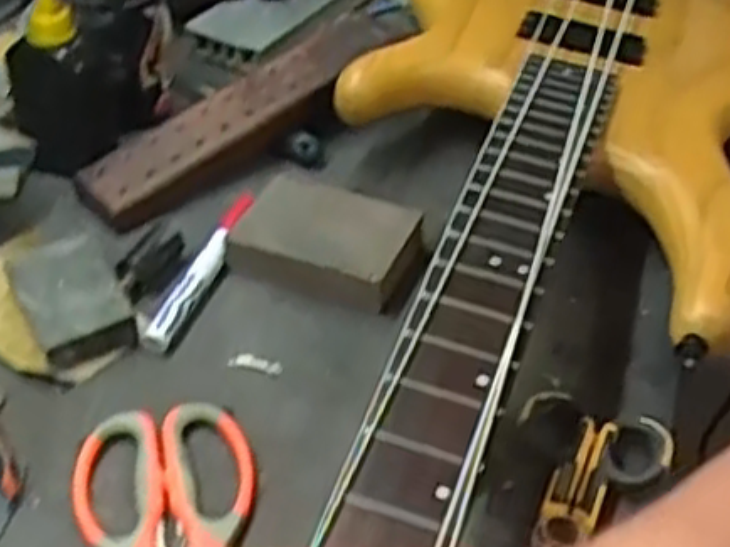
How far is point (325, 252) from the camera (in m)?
0.620
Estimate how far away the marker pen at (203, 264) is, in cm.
62.2
